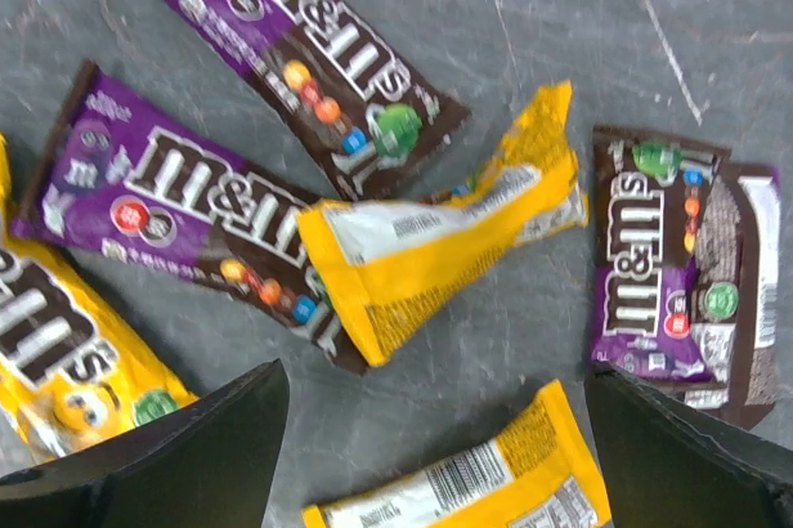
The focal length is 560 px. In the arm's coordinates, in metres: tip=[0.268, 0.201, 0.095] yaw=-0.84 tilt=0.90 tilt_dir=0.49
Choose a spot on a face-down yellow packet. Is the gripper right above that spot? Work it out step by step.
Face-down yellow packet: at (458, 510)
Where the gripper would land: (390, 352)
Gap right in the picture ≈ 0.027 m
Gap up in the picture ≈ -0.064 m
Picture right, in the arm's axes = (cos(yaw), sin(yaw)) = (cos(-0.84), sin(-0.84)) = (0.667, -0.745)
Picture up, in the arm's axes = (-sin(yaw), cos(yaw)) = (0.745, 0.667)
Move = gap right × picture right + gap up × picture up = 0.027 × (0.667, -0.745) + (-0.064) × (0.745, 0.667) = (-0.030, -0.063) m
Target = tip + move = (0.268, 0.201) + (-0.030, -0.063) = (0.238, 0.138) m
Distance to move = √((-0.030)² + (-0.063)²) = 0.070 m
Lined up (within 0.02 m)? 0.070 ≥ 0.02, so no
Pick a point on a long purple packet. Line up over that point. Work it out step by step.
Long purple packet: at (196, 214)
Where the gripper would land: (390, 352)
Gap right in the picture ≈ -0.068 m
Gap up in the picture ≈ 0.049 m
Picture right, in the arm's axes = (cos(yaw), sin(yaw)) = (cos(-0.84), sin(-0.84)) = (0.667, -0.745)
Picture up, in the arm's axes = (-sin(yaw), cos(yaw)) = (0.745, 0.667)
Move = gap right × picture right + gap up × picture up = -0.068 × (0.667, -0.745) + 0.049 × (0.745, 0.667) = (-0.009, 0.083) m
Target = tip + move = (0.268, 0.201) + (-0.009, 0.083) = (0.259, 0.284) m
Distance to move = √((-0.009)² + 0.083²) = 0.083 m
Lined up already (within 0.02 m)? 0.083 ≥ 0.02, so no
